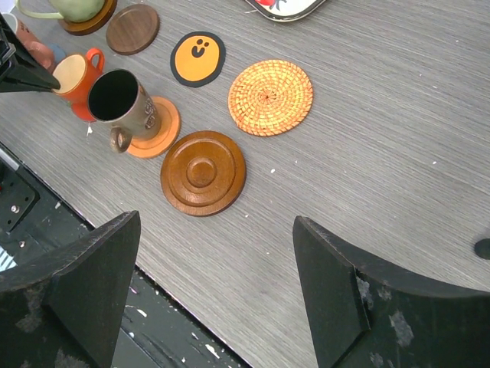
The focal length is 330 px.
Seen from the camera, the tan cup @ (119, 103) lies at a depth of 0.412 metres.
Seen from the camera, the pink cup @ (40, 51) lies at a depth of 0.464 metres.
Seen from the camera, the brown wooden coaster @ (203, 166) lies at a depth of 0.415 metres.
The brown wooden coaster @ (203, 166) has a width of 0.110 metres.
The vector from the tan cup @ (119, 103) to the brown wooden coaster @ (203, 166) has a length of 0.131 metres.
